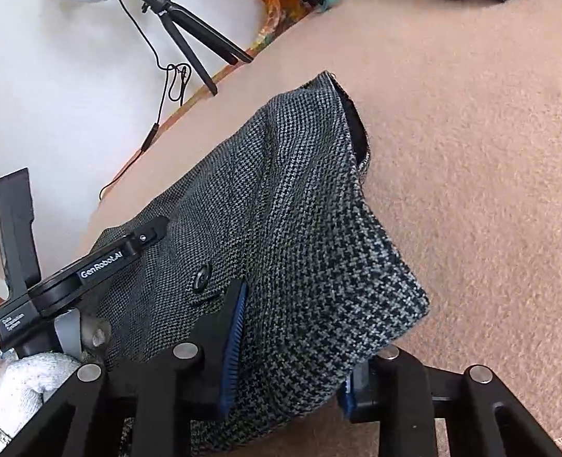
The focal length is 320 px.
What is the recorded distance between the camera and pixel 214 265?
0.549 ft

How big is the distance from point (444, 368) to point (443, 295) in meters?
0.028

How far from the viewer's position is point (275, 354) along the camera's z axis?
0.093m

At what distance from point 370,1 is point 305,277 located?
1.161 feet

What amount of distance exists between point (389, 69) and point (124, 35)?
51.2 cm

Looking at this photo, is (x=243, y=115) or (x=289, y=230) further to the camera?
(x=243, y=115)

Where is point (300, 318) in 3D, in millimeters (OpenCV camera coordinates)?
(6, 27, 94)

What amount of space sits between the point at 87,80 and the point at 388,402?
2.332 feet

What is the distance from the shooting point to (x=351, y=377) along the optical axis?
0.076 meters

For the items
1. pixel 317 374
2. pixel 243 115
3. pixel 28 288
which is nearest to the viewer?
pixel 317 374

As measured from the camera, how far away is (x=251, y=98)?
344 millimetres

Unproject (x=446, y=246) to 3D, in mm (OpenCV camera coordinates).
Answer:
(68, 8, 119)

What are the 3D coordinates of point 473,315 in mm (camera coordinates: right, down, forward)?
(70, 33, 99)

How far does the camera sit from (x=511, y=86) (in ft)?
0.421

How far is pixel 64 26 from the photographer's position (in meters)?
0.419

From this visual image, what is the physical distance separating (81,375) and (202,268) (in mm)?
111

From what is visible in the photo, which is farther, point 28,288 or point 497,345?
point 28,288

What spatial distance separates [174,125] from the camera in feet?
1.685

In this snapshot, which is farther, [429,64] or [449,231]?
[429,64]

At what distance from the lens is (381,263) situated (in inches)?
3.36

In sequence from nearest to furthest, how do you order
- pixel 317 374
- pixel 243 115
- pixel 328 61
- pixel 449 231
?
pixel 317 374
pixel 449 231
pixel 328 61
pixel 243 115

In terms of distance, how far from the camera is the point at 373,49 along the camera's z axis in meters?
0.235

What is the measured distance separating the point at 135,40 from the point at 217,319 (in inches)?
23.14
